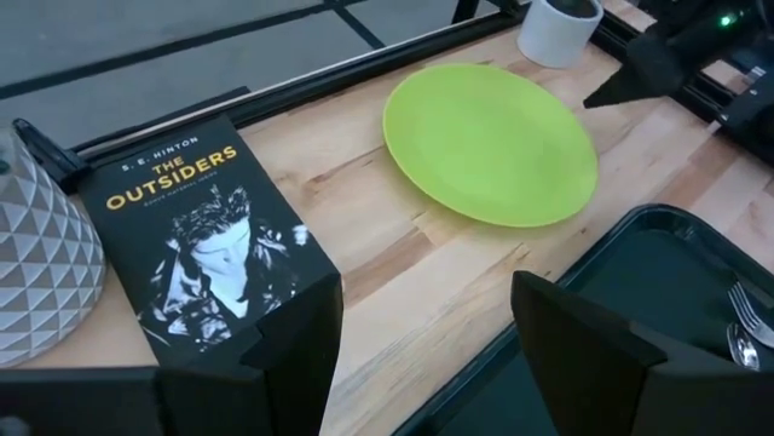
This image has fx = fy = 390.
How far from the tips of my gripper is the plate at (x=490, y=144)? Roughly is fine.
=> 39 cm
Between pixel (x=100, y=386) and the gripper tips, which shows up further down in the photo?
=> pixel (x=100, y=386)
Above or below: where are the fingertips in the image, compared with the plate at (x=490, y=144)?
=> below
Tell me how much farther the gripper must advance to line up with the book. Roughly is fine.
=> 21 cm
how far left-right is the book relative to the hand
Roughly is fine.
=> left: 17 cm
